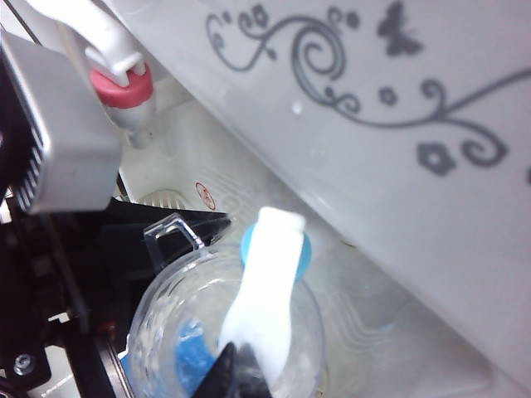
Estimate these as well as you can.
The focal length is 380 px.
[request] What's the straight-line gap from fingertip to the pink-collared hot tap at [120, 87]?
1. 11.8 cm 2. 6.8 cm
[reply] 1
